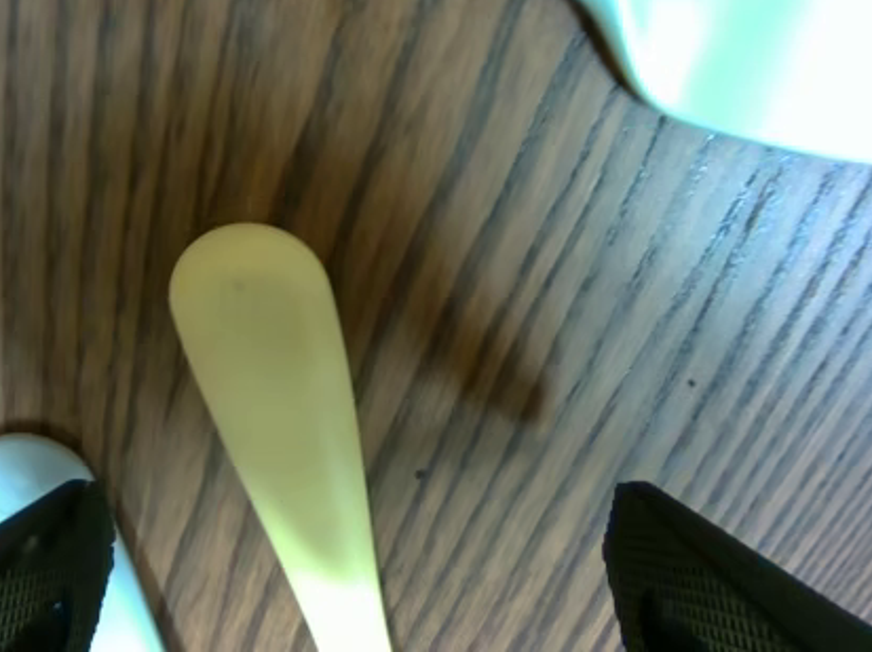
How far would the fingers have to move in a straight line to touch the bent white utensil at pixel (790,49)?
(a) 17.1cm
(b) 8.2cm
b
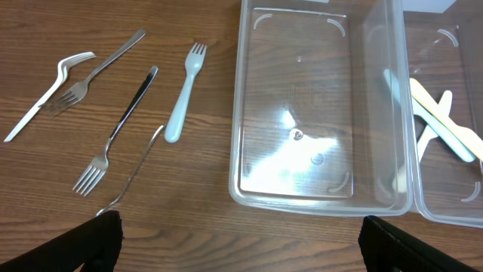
How far would the fingers have to move in a straight line to touch the white plastic fork at pixel (193,63)?
(a) 12.4cm
(b) 19.8cm
(c) 7.8cm
(d) 31.5cm
d
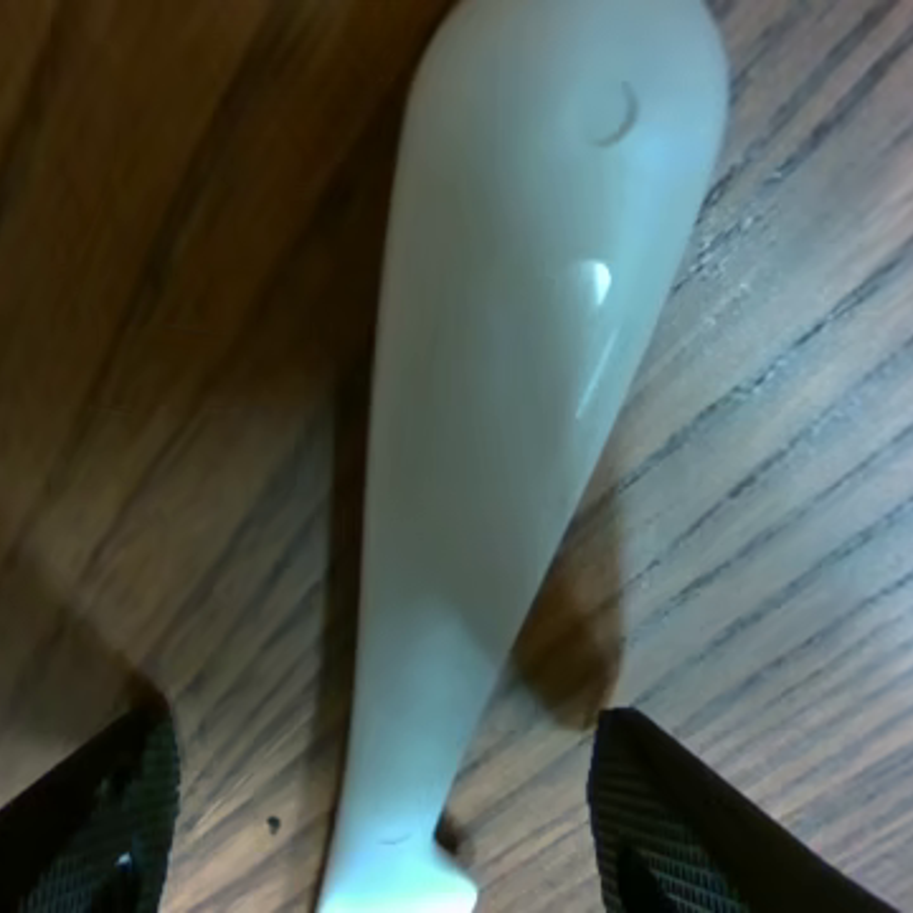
How far would the fingers have to move in a straight line to touch the bent white utensil at pixel (564,123)?
(a) 11.5cm
(b) 18.7cm
(c) 7.0cm
c
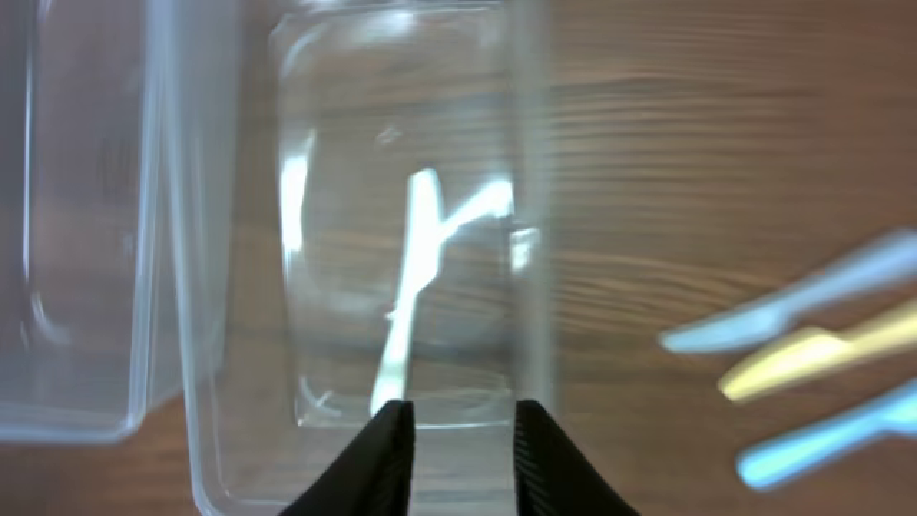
How far would the fingers have to move in a straight line to touch the light blue plastic fork at pixel (771,463)?
(a) 21.4cm
(b) 32.4cm
(c) 73.8cm
(d) 48.9cm
b
